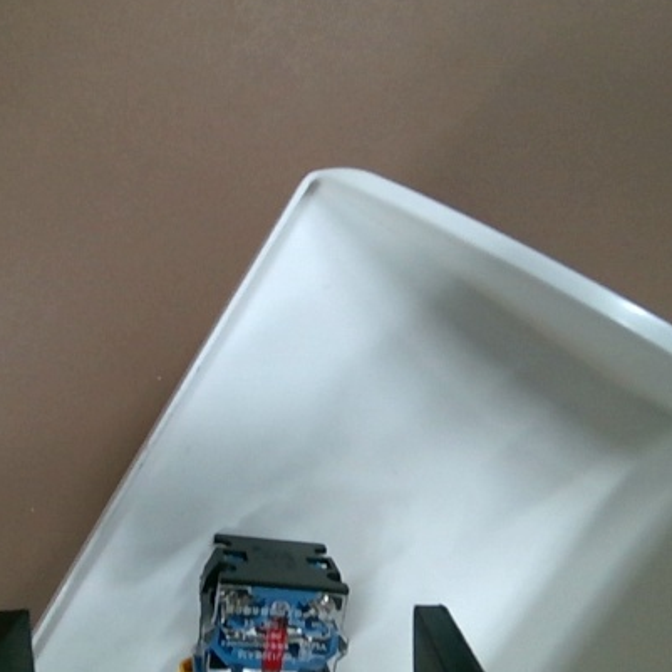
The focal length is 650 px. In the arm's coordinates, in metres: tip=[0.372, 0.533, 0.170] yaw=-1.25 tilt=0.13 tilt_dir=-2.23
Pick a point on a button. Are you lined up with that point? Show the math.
Button: at (272, 634)
Going straight down, the gripper lands at: (222, 619)
Offset right in the picture ≈ 0.013 m
Offset up in the picture ≈ 0.000 m
Picture right, in the arm's axes = (cos(yaw), sin(yaw)) = (cos(-1.25), sin(-1.25)) = (0.315, -0.949)
Picture up, in the arm's axes = (-sin(yaw), cos(yaw)) = (0.949, 0.315)
Move = offset right · picture right + offset up · picture up = 0.013 · (0.315, -0.949) + 0.000 · (0.949, 0.315) = (0.004, -0.012) m
Target = tip + move = (0.372, 0.533) + (0.004, -0.012) = (0.376, 0.521) m
Distance to move = √(0.004² + (-0.012)²) = 0.013 m
Lined up (within 0.02 m)? 0.013 < 0.02, so yes
